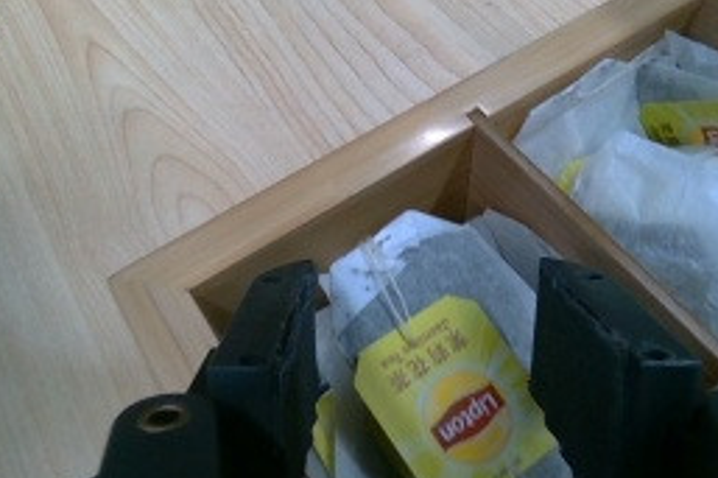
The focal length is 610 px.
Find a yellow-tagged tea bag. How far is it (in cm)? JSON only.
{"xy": [440, 373], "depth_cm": 10.7}
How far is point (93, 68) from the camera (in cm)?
24.9
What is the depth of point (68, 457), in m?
0.172
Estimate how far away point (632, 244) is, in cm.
12.9
